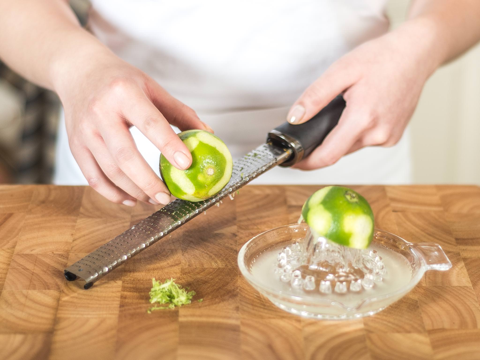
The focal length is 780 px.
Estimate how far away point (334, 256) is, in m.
0.580
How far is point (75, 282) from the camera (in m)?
0.573
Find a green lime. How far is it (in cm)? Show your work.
Position in the image: (340, 216)
Edges: (307, 198), (373, 234)
Apparent size = sqrt((373 - 307)^2 + (234 - 198)^2) = 75 px
Real size: about 5.1 cm
Depth = focal length * real size / apparent size = 780 * 5.1 / 75 = 53.0 cm
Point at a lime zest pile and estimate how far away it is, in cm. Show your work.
Position in the image: (168, 294)
Edges: (148, 294), (202, 299)
Apparent size = sqrt((202 - 148)^2 + (299 - 294)^2) = 54 px
Real size: about 3.8 cm
Depth = focal length * real size / apparent size = 780 * 3.8 / 54 = 54.9 cm
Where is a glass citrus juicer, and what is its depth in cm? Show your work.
Position in the image: (335, 271)
Edges: (240, 271), (448, 269)
Apparent size = sqrt((448 - 240)^2 + (271 - 269)^2) = 208 px
Real size: about 15.0 cm
Depth = focal length * real size / apparent size = 780 * 15.0 / 208 = 56.2 cm
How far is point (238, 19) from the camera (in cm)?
75.3
